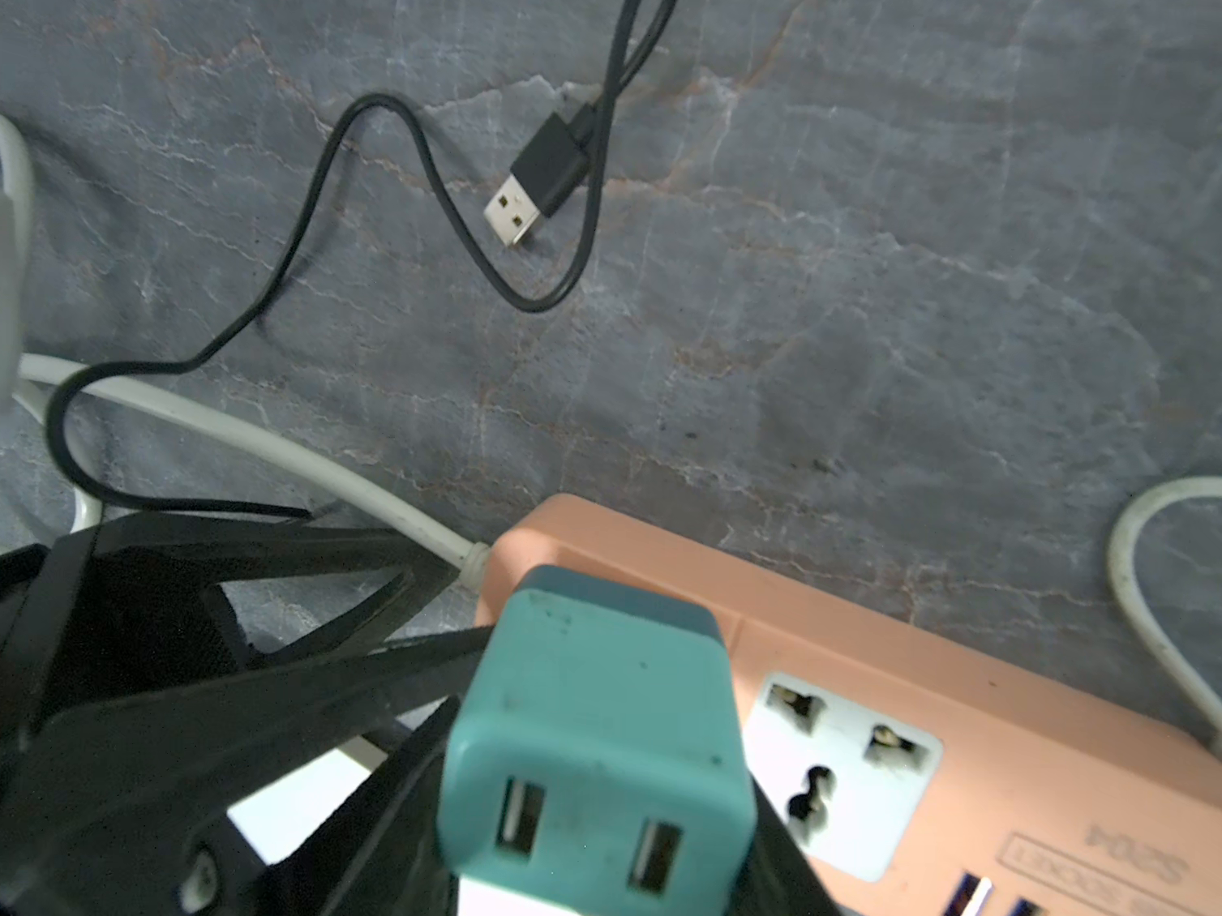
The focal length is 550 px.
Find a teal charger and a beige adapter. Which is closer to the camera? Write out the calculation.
Teal charger: pixel (596, 808), depth ≈ 7.0 cm
Beige adapter: pixel (1018, 822), depth ≈ 10.1 cm
Compare the depths: 7.0 < 10.1
Answer: teal charger
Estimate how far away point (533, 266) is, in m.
0.142
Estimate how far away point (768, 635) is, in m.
0.107
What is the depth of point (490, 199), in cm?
14.2
